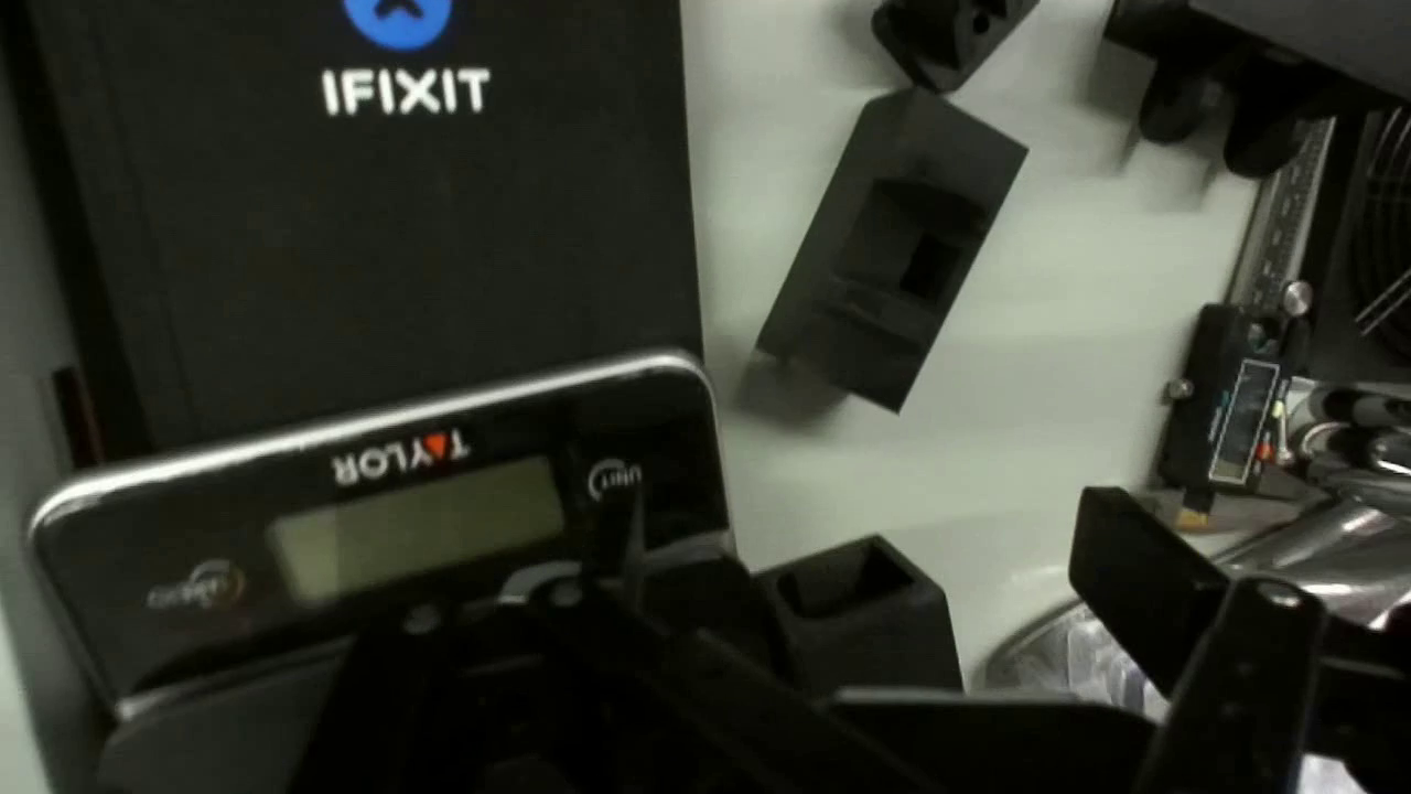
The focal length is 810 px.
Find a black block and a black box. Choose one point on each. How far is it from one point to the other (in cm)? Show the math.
Black block: at (923, 178), depth ≈ 20.0 cm
Black box: at (365, 180), depth ≈ 17.3 cm
Difference in the image plane ≈ 12.6 cm
Depth difference = 20.0 − 17.3 = 2.7 cm
Straight-line distance = √(difference in the image plane² + depth difference²) = √(12.6² + 2.7²) = 12.9 cm
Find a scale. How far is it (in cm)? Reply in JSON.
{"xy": [227, 553], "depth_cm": 17.5}
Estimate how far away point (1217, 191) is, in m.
0.253
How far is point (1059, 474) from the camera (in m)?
0.266
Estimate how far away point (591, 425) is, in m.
0.191
